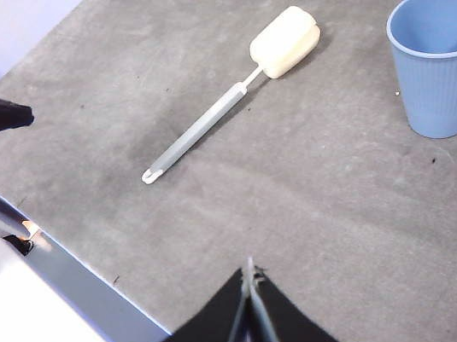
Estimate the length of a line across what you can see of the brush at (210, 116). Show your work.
Real size ≈ 27.1 cm
Edges: (145, 182), (311, 16)
Size in pixels = √((311 - 145)² + (182 - 16)²) = 235 px
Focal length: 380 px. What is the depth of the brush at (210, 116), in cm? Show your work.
Depth = focal length × real size / size in pixels = 380 × 27.1 / 235 = 43.8 cm
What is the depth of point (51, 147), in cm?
55.6
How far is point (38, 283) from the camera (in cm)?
43.6
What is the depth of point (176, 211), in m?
0.42
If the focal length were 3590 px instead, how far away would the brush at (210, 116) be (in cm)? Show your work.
Depth = focal length × real size / size in pixels = 3590 × 27.1 / 235 = 414.0 cm
